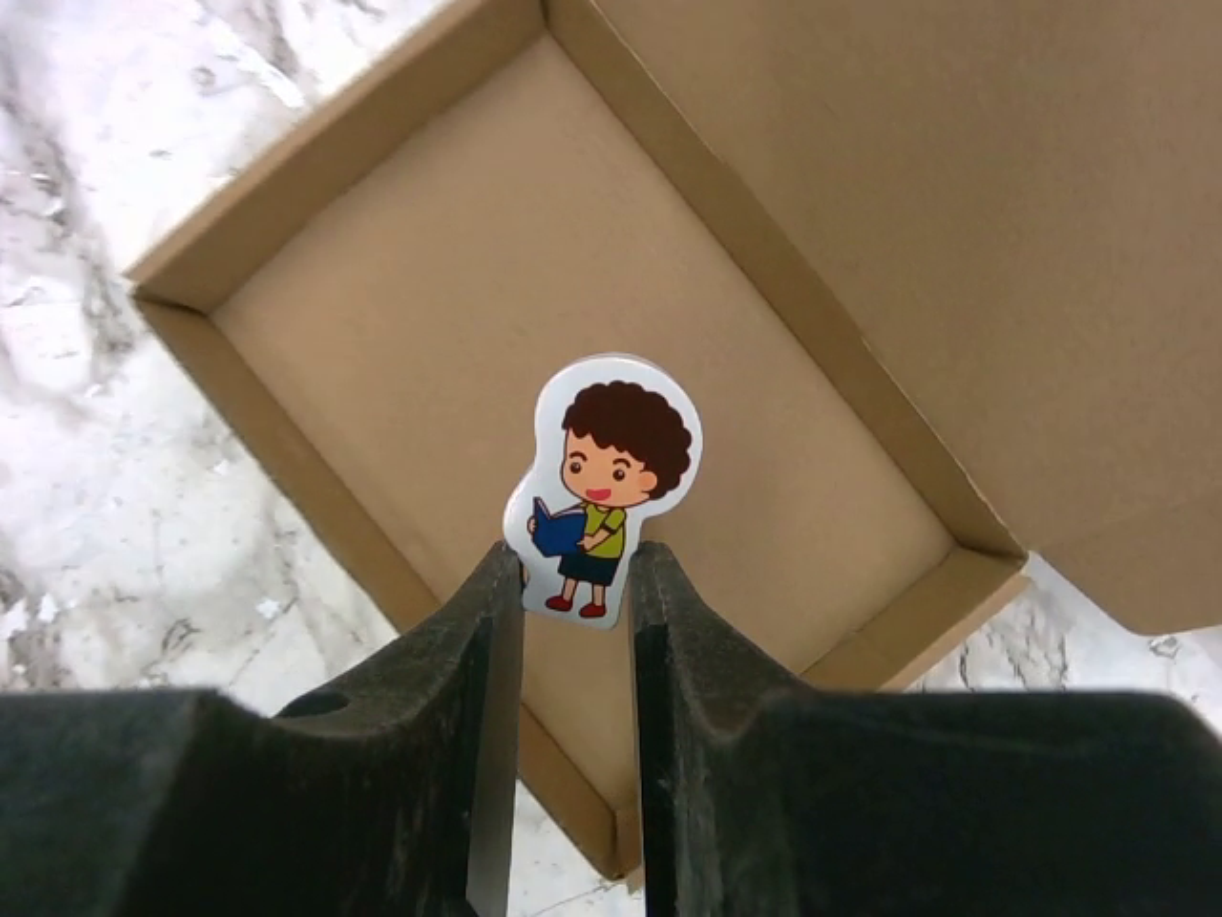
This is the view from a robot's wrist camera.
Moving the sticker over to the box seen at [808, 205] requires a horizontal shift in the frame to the right.
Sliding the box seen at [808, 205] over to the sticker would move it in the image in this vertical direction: down.
